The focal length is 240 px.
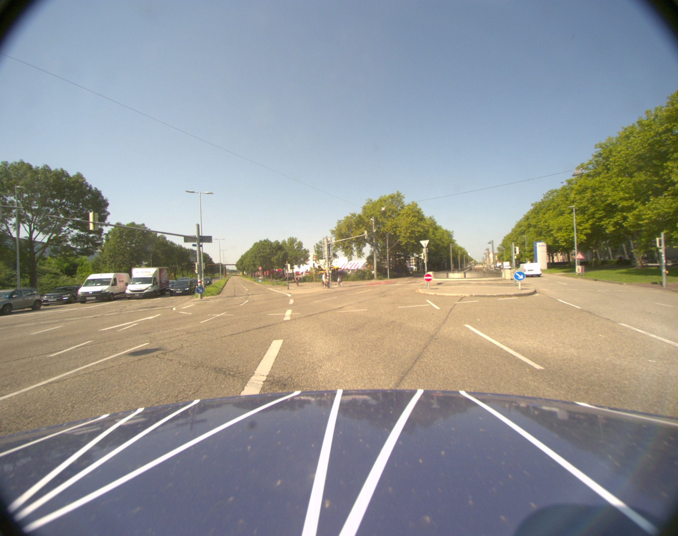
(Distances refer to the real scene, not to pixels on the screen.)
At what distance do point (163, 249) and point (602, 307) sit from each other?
240 ft

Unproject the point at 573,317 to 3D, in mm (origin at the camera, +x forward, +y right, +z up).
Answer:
(8103, 7944, -1597)

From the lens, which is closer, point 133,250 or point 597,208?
point 597,208

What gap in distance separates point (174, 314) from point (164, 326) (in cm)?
389

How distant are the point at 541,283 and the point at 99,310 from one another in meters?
35.4

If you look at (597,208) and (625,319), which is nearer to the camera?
(625,319)

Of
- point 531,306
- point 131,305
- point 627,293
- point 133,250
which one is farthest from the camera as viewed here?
point 133,250

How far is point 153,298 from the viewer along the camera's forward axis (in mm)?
22727

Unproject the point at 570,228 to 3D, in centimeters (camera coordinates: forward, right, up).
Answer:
(3173, 3074, 561)

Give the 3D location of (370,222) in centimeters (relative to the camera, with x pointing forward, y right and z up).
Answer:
(4524, 568, 912)

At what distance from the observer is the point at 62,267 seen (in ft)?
126

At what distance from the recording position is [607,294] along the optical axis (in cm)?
1376

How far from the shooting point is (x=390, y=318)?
873cm

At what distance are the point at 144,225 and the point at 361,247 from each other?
40.8 m

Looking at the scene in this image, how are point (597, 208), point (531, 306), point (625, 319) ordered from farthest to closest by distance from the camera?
point (597, 208) → point (531, 306) → point (625, 319)

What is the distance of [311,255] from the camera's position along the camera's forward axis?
53000 mm

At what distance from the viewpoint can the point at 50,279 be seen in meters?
31.2

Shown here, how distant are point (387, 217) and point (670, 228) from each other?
3584 centimetres

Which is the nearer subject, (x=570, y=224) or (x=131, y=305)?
(x=131, y=305)

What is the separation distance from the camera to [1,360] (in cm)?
591

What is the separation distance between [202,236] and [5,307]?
11.8 meters

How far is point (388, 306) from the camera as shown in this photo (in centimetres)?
1191

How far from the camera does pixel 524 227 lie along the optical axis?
220ft
